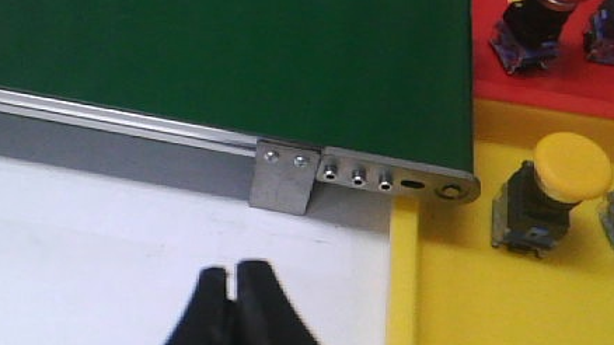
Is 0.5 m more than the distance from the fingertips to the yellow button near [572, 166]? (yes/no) Yes.
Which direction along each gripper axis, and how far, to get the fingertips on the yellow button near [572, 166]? 0.164 m right / 0.066 m down / 0.217 m forward.
